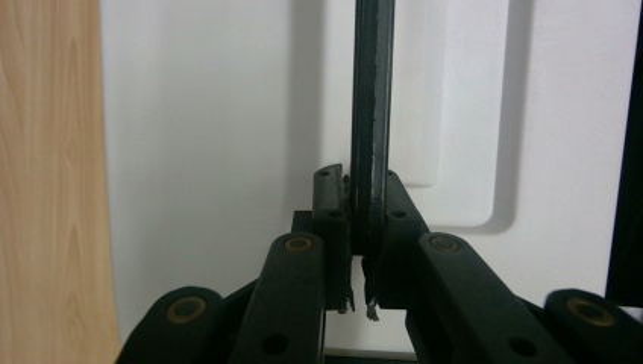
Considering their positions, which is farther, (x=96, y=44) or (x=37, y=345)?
(x=37, y=345)

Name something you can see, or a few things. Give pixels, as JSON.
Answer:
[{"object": "white lid", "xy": [228, 137]}, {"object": "dark handle bar", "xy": [372, 97]}]

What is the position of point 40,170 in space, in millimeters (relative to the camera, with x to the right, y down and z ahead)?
(-275, -11, 319)

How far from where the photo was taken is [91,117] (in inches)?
12.18

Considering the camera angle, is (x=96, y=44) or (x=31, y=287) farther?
(x=31, y=287)

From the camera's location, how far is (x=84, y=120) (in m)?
0.310

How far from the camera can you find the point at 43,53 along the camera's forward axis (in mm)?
302

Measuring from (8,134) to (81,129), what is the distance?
72mm

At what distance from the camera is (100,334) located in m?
0.344

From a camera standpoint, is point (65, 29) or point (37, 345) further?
point (37, 345)

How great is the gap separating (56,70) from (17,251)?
187mm

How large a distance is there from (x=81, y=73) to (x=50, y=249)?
0.588 ft

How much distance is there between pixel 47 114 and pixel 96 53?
0.250 feet

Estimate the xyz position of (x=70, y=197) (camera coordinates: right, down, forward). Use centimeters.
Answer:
(-24.8, 1.5, 32.3)

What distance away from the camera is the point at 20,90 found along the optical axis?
0.308 m

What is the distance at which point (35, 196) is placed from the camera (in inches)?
12.71

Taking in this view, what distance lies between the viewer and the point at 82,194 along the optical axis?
1.056ft

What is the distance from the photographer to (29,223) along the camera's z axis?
32.8 cm
